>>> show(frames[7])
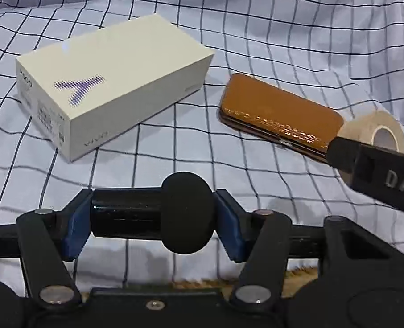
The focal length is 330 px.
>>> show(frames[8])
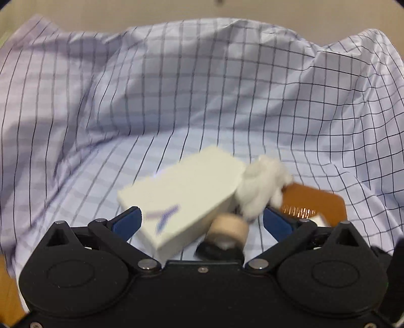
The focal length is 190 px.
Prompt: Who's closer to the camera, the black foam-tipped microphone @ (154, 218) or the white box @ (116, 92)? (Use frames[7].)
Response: The black foam-tipped microphone @ (154, 218) and the white box @ (116, 92) differ in depth, and the closer of them is the black foam-tipped microphone.

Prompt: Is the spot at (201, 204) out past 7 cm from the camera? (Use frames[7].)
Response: yes

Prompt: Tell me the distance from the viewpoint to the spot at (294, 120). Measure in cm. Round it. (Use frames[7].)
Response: Measured from the camera, the spot at (294, 120) is 35 cm away.

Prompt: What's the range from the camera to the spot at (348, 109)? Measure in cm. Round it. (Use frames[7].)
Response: The distance from the camera to the spot at (348, 109) comes out to 42 cm.

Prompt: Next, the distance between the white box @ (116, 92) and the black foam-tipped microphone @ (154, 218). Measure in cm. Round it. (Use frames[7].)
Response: The black foam-tipped microphone @ (154, 218) lies at a distance from the white box @ (116, 92) of about 15 cm.

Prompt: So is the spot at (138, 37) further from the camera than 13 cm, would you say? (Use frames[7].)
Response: yes

